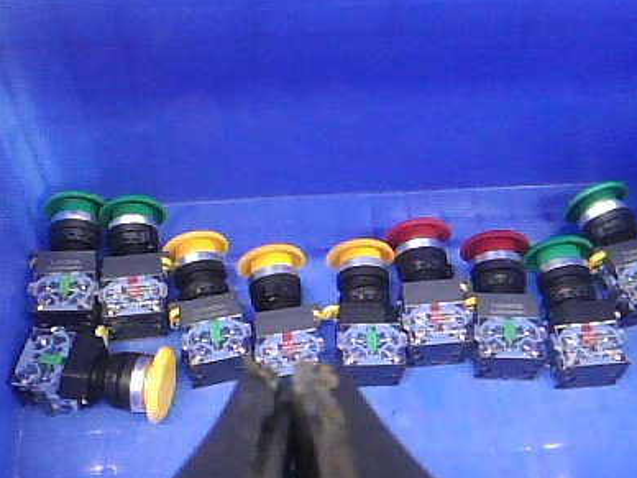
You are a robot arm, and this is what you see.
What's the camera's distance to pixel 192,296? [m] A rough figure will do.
0.43 metres
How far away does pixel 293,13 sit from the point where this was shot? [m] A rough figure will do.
0.39 metres
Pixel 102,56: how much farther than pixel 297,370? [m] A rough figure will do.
0.28 metres
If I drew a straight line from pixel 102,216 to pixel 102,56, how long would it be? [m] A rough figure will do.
0.10 metres
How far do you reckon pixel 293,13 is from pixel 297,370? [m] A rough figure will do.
0.30 metres
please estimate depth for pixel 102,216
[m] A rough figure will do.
0.45 metres
